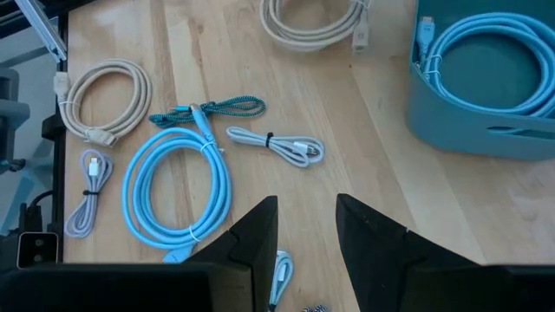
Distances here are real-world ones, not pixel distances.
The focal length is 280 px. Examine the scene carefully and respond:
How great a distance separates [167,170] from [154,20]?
263 mm

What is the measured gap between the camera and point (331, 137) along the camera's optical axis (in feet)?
1.080

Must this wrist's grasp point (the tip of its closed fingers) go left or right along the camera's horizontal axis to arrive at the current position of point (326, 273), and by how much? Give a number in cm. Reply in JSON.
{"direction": "right", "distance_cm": 3.9}

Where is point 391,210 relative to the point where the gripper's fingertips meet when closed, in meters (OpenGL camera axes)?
(0.108, -0.037, -0.182)

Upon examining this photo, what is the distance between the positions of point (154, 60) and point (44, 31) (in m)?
0.204

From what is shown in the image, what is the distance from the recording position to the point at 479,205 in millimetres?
275

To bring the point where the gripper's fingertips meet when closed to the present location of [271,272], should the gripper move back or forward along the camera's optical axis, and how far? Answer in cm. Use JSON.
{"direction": "back", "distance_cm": 2.4}

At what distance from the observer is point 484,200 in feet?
0.905

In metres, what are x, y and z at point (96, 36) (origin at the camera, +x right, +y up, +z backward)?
(-0.309, 0.205, -0.470)

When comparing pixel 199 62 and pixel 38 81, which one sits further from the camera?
pixel 38 81

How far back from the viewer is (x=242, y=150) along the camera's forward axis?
13.71 inches

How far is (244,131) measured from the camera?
1.118ft

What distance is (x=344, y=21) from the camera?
0.353 metres

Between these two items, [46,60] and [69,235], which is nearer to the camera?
[69,235]

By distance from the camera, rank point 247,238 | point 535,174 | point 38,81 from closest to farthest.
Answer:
point 247,238
point 535,174
point 38,81

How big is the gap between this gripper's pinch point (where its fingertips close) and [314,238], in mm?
204

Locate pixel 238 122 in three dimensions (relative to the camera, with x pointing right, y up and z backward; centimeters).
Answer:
(-5.2, 4.5, -36.1)

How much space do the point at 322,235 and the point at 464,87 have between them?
0.759 feet

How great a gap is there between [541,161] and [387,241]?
31.5cm

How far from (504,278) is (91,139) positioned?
1.446 feet

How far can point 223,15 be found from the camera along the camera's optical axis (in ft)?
1.386

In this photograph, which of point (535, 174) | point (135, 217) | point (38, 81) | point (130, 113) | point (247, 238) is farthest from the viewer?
point (38, 81)

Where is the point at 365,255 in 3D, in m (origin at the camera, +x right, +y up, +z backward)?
(0.024, -0.027, -0.077)

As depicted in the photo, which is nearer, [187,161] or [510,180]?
[510,180]

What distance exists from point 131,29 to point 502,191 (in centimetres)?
55.7

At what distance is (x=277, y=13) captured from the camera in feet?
1.268

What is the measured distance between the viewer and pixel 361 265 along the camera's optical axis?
0.080 meters
